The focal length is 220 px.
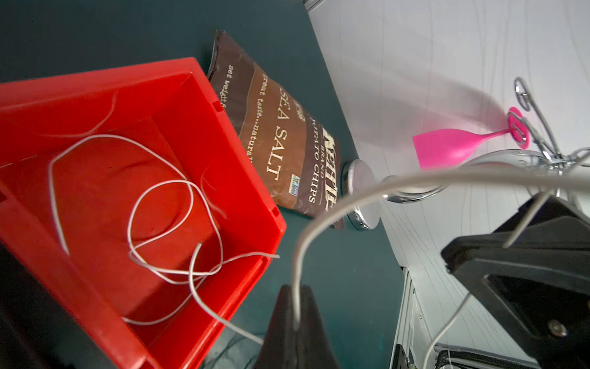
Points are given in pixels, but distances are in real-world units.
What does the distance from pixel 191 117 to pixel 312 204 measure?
206 millimetres

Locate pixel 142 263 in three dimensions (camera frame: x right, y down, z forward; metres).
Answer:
(-0.113, 0.055, 0.168)

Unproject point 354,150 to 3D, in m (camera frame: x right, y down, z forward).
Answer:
(0.146, -0.079, 0.535)

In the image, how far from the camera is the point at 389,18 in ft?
1.461

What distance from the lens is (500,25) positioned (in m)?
0.372

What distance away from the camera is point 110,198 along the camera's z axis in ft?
0.525

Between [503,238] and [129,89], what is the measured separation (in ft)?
0.697

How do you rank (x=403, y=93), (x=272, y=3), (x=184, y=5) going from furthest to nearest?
(x=403, y=93)
(x=272, y=3)
(x=184, y=5)

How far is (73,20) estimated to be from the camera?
163mm

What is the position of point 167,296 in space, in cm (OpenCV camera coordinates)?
(-10.0, 8.1, 17.8)

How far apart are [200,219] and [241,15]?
0.919 ft

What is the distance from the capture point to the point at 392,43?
18.10 inches

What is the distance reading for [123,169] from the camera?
0.169 m

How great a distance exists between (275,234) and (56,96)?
0.475ft

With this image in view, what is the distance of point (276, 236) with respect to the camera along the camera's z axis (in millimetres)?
185

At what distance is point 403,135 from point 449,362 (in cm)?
65.5

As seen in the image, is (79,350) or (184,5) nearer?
(79,350)

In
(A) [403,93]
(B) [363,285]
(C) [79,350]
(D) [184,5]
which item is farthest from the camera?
(A) [403,93]

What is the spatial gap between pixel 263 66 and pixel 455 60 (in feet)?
1.247

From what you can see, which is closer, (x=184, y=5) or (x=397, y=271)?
(x=184, y=5)

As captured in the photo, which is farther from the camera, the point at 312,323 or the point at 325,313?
the point at 325,313

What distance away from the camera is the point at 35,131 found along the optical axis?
10.9 centimetres

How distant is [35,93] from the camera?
89mm
